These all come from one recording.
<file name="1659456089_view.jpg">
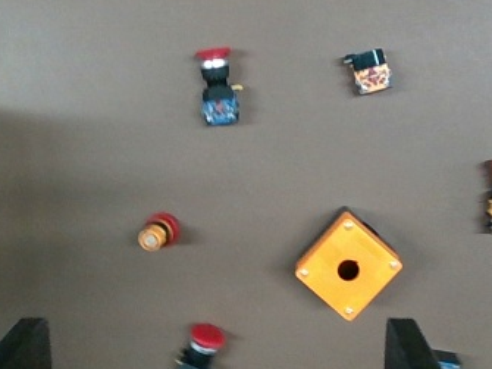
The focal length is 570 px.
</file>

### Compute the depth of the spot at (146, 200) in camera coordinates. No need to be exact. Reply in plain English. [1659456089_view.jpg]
Around 63 cm.

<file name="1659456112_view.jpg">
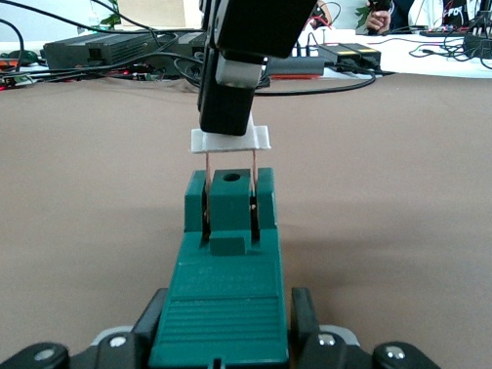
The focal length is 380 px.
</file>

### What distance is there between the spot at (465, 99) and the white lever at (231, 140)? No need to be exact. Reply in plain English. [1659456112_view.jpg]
About 41 cm apart.

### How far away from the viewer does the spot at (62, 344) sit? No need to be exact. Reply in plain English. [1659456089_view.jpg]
About 68 cm from the camera.

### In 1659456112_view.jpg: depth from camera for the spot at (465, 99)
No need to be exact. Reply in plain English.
Its depth is about 46 cm.

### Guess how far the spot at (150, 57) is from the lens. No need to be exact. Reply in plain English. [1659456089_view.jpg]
About 61 cm from the camera.

